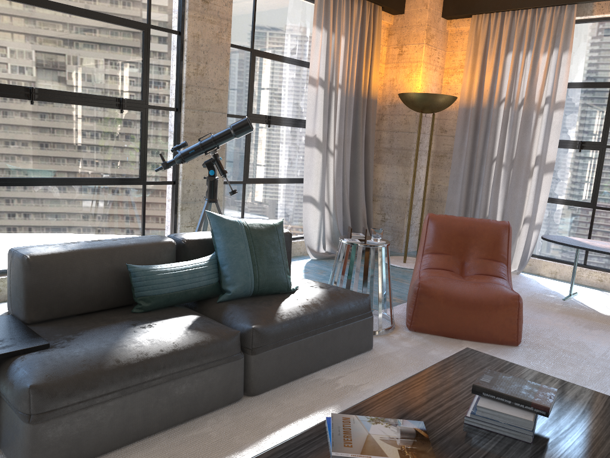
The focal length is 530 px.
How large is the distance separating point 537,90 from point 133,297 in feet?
15.5

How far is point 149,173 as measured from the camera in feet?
14.5

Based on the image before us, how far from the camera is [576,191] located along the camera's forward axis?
5584 mm

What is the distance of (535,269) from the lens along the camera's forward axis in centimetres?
587

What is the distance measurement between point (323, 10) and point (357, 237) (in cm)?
277

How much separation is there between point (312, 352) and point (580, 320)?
2543mm

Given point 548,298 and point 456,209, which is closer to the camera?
point 548,298

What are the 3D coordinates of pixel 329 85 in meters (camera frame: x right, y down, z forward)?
(0.25, -1.49, 5.49)

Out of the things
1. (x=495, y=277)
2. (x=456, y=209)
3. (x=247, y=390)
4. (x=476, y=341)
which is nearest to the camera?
(x=247, y=390)

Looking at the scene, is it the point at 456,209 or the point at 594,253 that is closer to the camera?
the point at 594,253

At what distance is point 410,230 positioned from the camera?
6.50 m

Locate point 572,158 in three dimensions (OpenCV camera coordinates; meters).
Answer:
(2.83, -0.75, 5.59)

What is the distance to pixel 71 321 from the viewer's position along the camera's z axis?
242cm

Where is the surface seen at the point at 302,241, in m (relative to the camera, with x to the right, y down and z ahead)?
(-0.03, 0.14, 5.87)

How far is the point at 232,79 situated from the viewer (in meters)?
4.89

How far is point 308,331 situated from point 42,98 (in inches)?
99.4

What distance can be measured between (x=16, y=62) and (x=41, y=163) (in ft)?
2.26

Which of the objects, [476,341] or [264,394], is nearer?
[264,394]

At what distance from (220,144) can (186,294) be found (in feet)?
5.35

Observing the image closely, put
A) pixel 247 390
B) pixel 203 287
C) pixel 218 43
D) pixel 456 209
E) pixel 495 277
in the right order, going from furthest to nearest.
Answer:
pixel 456 209 > pixel 218 43 > pixel 495 277 > pixel 203 287 > pixel 247 390

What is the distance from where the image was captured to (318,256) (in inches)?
225

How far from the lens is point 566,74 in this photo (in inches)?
211

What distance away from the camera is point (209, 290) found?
2813 mm
